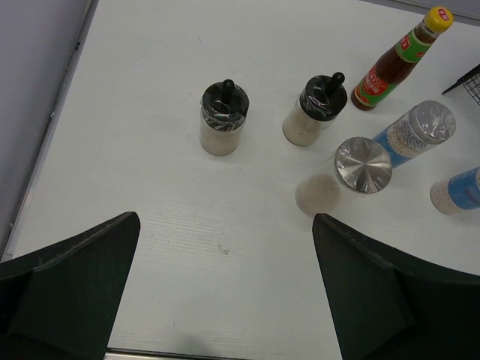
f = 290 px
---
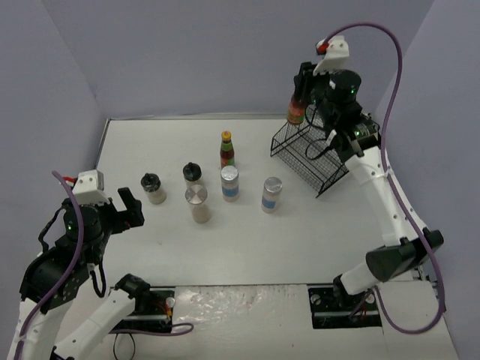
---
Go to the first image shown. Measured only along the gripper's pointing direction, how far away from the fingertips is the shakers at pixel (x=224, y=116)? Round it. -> 21 cm
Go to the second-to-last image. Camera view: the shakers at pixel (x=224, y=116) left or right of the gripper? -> left
